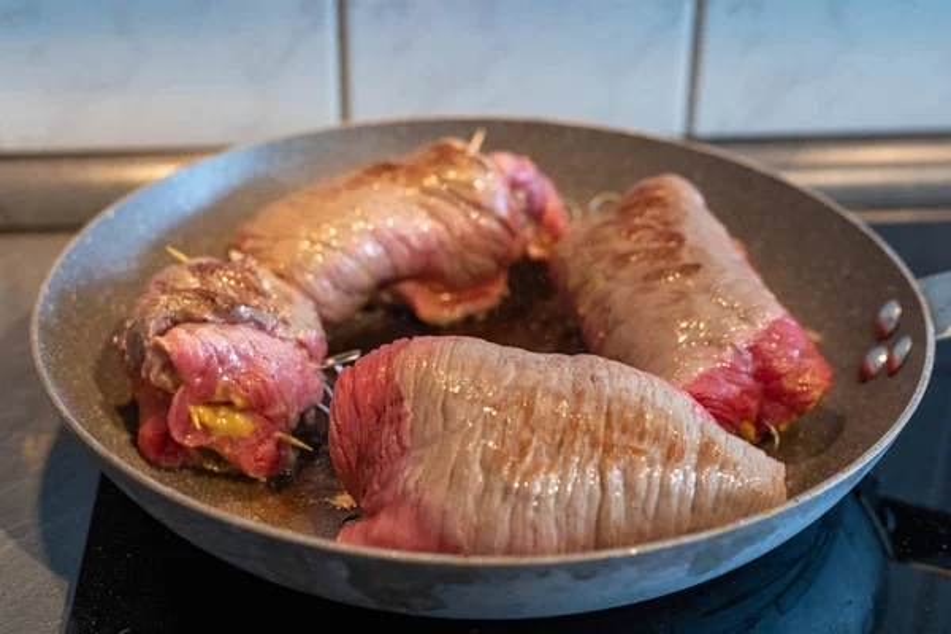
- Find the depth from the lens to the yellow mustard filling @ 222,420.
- 19.4 inches.
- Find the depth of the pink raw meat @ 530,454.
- 17.2 inches.
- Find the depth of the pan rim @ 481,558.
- 15.9 inches.
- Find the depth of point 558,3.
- 25.8 inches.
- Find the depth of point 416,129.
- 25.5 inches.
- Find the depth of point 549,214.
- 24.2 inches.
